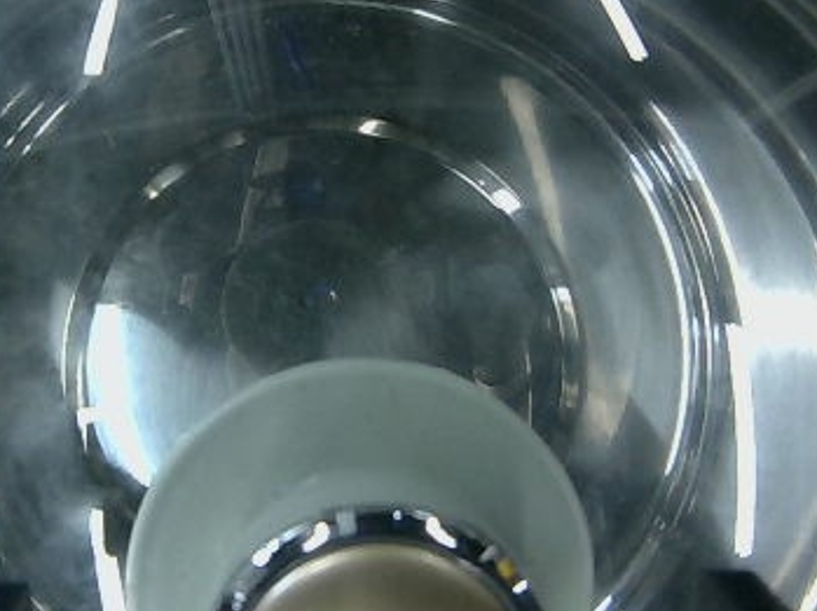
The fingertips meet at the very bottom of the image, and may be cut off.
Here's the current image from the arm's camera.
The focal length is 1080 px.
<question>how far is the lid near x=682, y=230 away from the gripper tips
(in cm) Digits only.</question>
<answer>12.7</answer>
